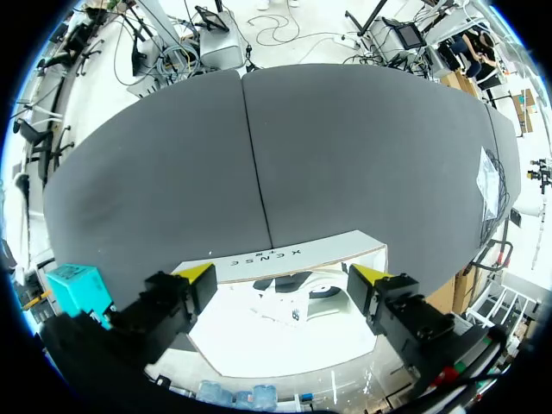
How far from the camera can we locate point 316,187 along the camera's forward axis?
13.07 inches

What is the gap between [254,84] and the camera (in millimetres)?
306

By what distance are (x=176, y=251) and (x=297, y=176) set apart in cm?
29.3

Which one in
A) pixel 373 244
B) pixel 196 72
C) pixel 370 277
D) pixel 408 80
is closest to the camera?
pixel 370 277

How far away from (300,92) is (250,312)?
40.7 centimetres

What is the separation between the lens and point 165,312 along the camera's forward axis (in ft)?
0.164

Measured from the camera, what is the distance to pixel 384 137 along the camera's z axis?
0.329 metres

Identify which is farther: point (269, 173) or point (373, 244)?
point (269, 173)

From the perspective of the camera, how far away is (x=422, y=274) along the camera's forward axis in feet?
1.221

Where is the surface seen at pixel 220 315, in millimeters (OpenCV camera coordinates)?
(-123, 233, 312)

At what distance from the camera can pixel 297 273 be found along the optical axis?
268 mm

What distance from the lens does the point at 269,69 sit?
11.95 inches

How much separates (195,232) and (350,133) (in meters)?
0.365

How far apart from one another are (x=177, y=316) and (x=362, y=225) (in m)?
0.359

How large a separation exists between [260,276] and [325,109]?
32.1cm

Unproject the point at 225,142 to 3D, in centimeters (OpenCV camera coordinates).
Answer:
(-10.0, -11.3, 31.5)

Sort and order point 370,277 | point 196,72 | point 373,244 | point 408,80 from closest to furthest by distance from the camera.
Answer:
point 370,277, point 373,244, point 408,80, point 196,72

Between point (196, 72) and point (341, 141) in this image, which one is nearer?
point (341, 141)

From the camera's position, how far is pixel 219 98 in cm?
30.5

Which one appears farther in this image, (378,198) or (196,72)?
(196,72)

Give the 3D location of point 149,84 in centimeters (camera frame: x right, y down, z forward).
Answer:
(-81.7, -74.5, 73.6)

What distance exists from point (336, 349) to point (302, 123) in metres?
0.514

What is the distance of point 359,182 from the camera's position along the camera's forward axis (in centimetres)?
33.5
